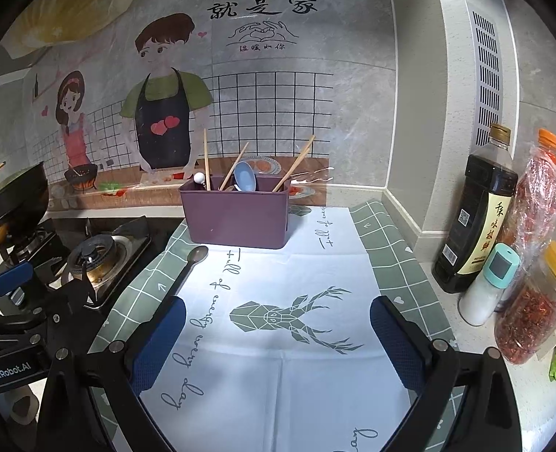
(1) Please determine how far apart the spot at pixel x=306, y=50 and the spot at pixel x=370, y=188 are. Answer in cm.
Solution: roughly 34.8 centimeters
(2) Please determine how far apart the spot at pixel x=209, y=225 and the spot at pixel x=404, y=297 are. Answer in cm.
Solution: roughly 33.6 centimeters
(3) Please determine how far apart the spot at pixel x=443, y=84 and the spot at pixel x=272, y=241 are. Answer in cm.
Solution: roughly 39.0 centimeters
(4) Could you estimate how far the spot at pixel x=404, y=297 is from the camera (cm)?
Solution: roughly 27.6 centimeters
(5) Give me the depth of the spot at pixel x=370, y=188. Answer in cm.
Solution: roughly 50.2 centimeters
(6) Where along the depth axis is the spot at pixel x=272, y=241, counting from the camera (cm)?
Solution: roughly 38.4 centimeters
